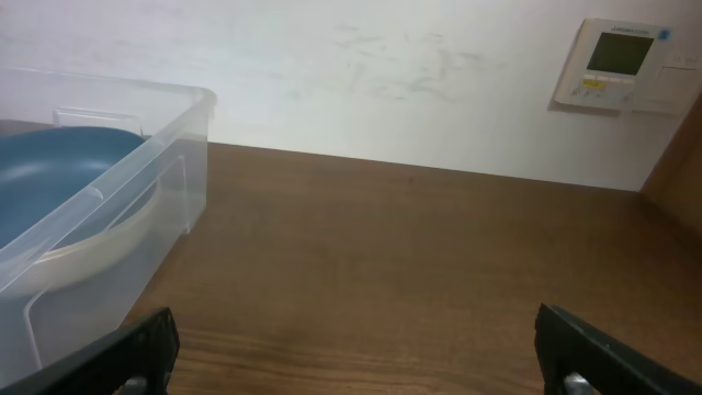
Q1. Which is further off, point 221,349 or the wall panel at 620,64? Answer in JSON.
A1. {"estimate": "wall panel at 620,64"}

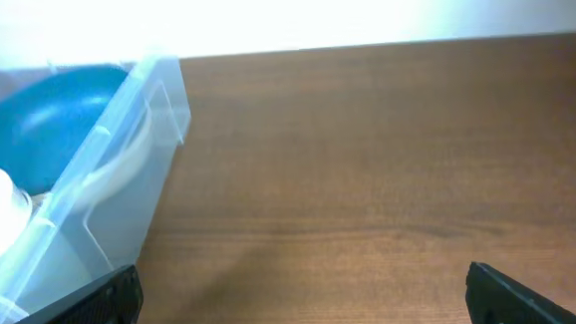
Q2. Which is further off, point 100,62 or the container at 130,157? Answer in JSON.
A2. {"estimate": "point 100,62"}

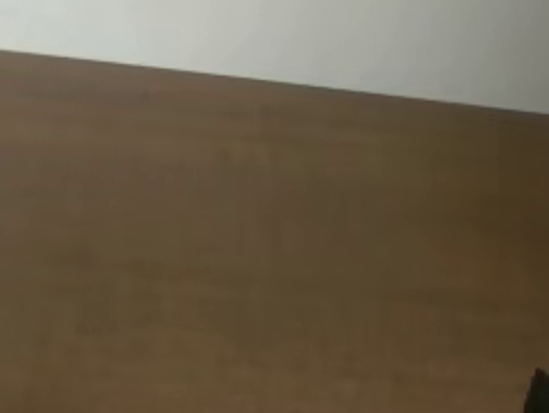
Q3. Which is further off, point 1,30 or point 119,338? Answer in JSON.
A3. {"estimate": "point 1,30"}

